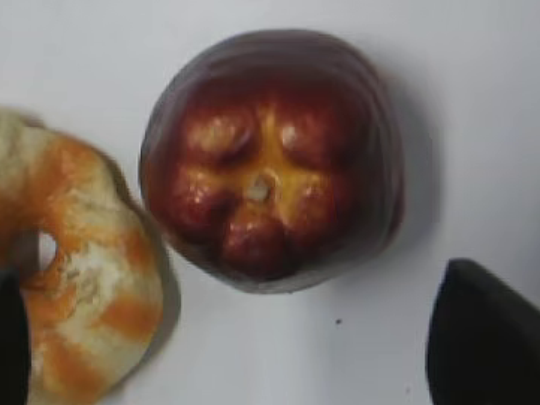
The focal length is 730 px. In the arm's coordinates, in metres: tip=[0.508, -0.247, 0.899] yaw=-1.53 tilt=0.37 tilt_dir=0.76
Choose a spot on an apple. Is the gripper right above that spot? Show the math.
Apple: pixel (272, 162)
Going straight down, the gripper lands at: (272, 261)
Gap right in the image ≈ 0.000 m
Gap up in the image ≈ 0.022 m
Image right, in the arm's axes = (cos(yaw), sin(yaw)) = (cos(-1.53), sin(-1.53)) = (0.041, -0.999)
Image up, in the arm's axes = (-sin(yaw), cos(yaw)) = (0.999, 0.041)
Move = gap right · image right + gap up · image up = 0.000 · (0.041, -0.999) + 0.022 · (0.999, 0.041) = (0.022, 0.001) m
New position = tip + move = (0.508, -0.247) + (0.022, 0.001) = (0.530, -0.246) m
Length of the move = √(0.022² + 0.001²) = 0.022 m
Lined up (within 0.02 m)? 0.022 ≥ 0.02, so no
